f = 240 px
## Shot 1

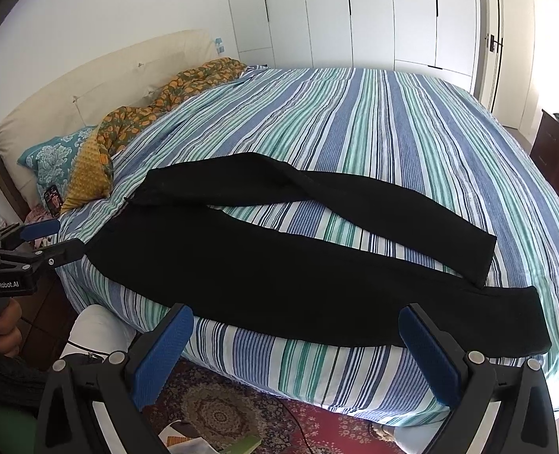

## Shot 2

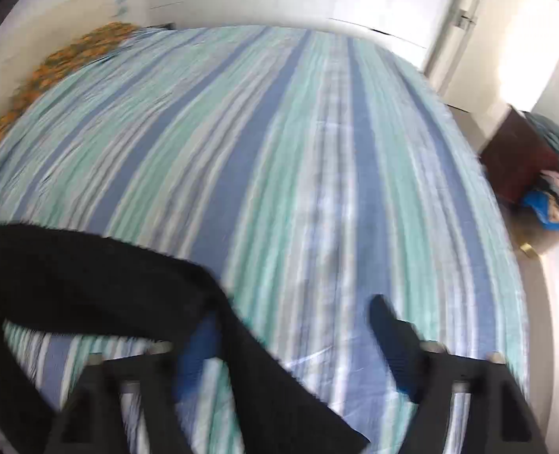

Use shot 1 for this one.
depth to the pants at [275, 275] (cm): 34.5
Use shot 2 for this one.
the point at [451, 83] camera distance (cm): 154.4
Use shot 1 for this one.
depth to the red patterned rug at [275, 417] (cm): 55.2
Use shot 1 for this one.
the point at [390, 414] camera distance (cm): 23.2
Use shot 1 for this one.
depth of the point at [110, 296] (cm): 39.7
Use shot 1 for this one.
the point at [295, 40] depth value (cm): 180.4
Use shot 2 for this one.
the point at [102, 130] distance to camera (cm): 44.0
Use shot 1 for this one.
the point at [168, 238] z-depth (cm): 43.9
